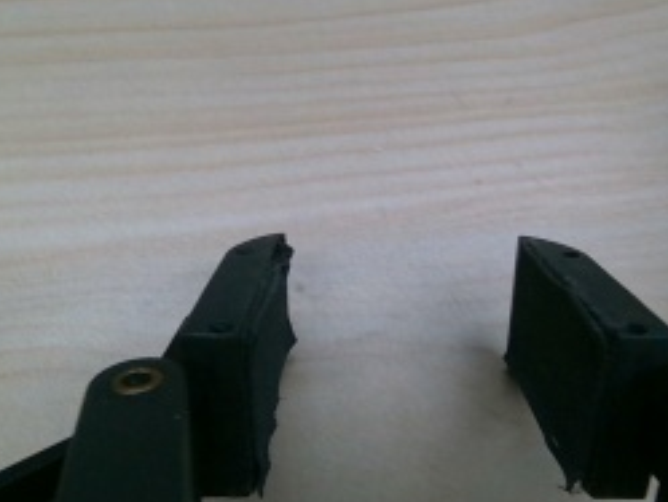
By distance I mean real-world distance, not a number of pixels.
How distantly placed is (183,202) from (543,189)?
0.266 feet

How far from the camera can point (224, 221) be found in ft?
0.415

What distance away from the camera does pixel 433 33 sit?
0.156m

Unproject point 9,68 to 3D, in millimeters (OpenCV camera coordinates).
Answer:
(-80, -45, 147)

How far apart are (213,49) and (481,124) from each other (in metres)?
0.071

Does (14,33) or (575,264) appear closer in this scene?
(575,264)

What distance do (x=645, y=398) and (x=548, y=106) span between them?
0.095 m

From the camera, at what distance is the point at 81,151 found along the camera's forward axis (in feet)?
0.441

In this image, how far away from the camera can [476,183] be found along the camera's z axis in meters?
0.133

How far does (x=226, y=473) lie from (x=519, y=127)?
0.348 feet

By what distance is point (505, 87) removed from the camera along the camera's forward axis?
0.147 m

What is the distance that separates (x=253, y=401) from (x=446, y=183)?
77 mm

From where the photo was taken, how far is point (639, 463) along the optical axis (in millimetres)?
72

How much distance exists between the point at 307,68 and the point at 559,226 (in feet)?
0.240

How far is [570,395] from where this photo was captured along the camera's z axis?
3.00 inches

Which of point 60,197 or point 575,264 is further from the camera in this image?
point 60,197

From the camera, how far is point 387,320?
116mm

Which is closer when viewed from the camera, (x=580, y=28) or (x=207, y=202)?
(x=207, y=202)

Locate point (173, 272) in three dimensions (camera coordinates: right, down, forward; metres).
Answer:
(-0.033, 0.004, 0.120)

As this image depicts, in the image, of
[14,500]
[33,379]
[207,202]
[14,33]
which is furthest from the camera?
[14,33]

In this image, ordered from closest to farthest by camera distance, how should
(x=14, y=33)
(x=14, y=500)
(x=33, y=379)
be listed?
(x=14, y=500)
(x=33, y=379)
(x=14, y=33)

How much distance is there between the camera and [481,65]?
0.496ft

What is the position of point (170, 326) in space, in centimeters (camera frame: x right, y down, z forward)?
(-3.2, 1.5, 11.4)
